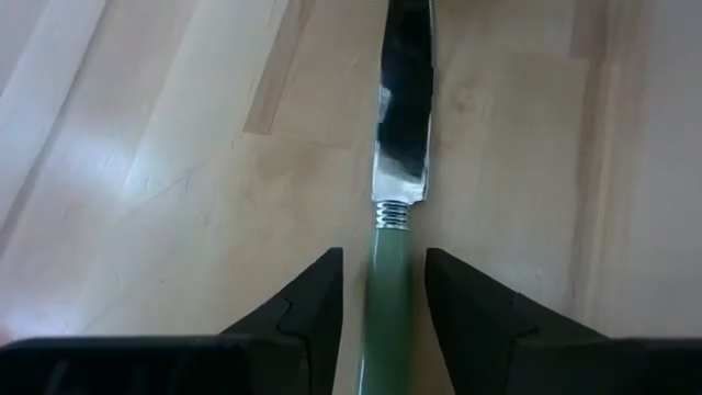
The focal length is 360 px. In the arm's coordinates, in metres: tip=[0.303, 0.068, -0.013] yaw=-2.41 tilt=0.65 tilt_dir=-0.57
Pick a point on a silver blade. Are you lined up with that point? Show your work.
Silver blade: at (400, 160)
Where the gripper would land, going straight down: (387, 263)
Gap right in the image ≈ 0.005 m
Gap up in the image ≈ 0.031 m
Image right, in the arm's axes = (cos(yaw), sin(yaw)) = (cos(-2.41), sin(-2.41)) = (-0.744, -0.668)
Image up, in the arm's axes = (-sin(yaw), cos(yaw)) = (0.668, -0.744)
Move = gap right × image right + gap up × image up = 0.005 × (-0.744, -0.668) + 0.031 × (0.668, -0.744) = (0.017, -0.026) m
Target = tip + move = (0.303, 0.068) + (0.017, -0.026) = (0.320, 0.042) m
Length of the move = √(0.017² + (-0.026)²) = 0.031 m
Lined up (within 0.02 m)? 0.031 ≥ 0.02, so no
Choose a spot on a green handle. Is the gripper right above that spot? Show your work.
Green handle: at (384, 376)
Where the gripper would land, going straight down: (387, 263)
Gap right in the image ≈ -0.002 m
Gap up in the image ≈ -0.032 m
Image right, in the arm's axes = (cos(yaw), sin(yaw)) = (cos(-2.41), sin(-2.41)) = (-0.744, -0.668)
Image up, in the arm's axes = (-sin(yaw), cos(yaw)) = (0.668, -0.744)
Move = gap right × image right + gap up × image up = -0.002 × (-0.744, -0.668) + (-0.032) × (0.668, -0.744) = (-0.020, 0.025) m
Target = tip + move = (0.303, 0.068) + (-0.020, 0.025) = (0.283, 0.093) m
Length of the move = √((-0.020)² + 0.025²) = 0.032 m
Lined up (within 0.02 m)? 0.032 ≥ 0.02, so no
